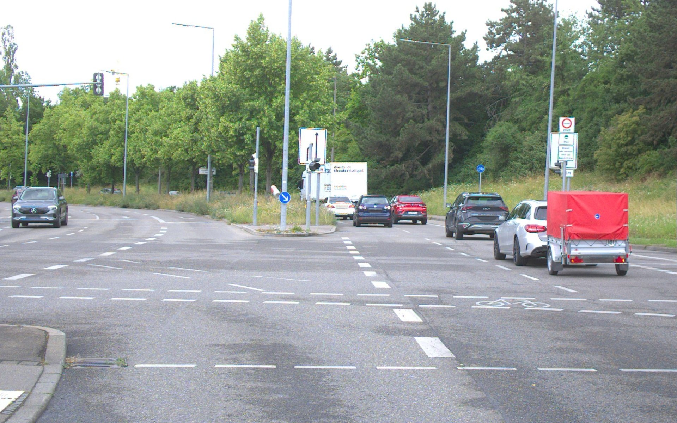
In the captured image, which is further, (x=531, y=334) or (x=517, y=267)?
(x=517, y=267)

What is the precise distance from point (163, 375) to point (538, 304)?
26.6 ft

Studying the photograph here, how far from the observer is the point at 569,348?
465 inches

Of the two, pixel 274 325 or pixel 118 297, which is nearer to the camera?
pixel 274 325

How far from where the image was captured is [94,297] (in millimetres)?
16758

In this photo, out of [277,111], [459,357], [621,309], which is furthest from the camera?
[277,111]

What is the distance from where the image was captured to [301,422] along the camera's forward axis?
8031 mm

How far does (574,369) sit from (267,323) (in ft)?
14.2

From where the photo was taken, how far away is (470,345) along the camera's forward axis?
39.3 ft

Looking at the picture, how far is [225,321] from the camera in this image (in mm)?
13681

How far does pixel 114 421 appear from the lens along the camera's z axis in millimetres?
7889

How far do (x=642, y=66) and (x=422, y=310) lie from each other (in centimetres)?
5992

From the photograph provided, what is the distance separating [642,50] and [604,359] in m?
67.3

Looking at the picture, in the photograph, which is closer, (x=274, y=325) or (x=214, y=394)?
(x=214, y=394)

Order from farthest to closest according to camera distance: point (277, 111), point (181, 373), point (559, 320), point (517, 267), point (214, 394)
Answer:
point (277, 111) → point (517, 267) → point (559, 320) → point (181, 373) → point (214, 394)

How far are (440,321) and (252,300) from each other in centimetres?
352

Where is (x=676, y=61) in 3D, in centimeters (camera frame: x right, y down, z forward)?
(1967, -839, 6984)

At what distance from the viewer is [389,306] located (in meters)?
16.1

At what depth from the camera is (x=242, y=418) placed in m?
8.09

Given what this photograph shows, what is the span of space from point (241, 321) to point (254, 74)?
164ft

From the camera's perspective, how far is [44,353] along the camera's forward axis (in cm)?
1046

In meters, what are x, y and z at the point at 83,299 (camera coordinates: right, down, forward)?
(-3.42, 1.25, 16.35)

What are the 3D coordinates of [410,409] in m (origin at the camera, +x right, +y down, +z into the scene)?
(0.53, 1.42, 8.50)
